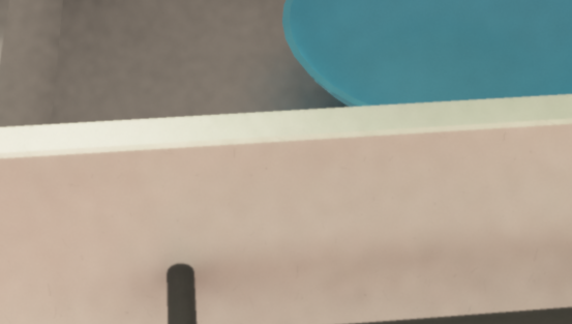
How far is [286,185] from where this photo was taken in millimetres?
281

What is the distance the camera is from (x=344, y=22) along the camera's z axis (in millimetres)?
459

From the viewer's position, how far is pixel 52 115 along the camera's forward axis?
0.426 m

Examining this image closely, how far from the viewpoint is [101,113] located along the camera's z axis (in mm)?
427

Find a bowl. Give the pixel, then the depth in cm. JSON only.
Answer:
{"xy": [450, 27], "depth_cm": 46.6}

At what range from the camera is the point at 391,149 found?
0.275 metres

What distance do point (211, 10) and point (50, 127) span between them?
0.722 ft

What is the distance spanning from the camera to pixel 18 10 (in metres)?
0.362

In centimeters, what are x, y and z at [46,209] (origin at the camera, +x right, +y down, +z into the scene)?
(-6.4, 1.3, 27.8)

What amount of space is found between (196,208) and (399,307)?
0.078m

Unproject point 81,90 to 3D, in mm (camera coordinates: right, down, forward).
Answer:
(-86, -30, 438)

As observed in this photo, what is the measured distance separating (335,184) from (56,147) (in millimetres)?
74

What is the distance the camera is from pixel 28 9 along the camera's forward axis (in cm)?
38.5

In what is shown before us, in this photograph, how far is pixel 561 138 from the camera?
0.279m
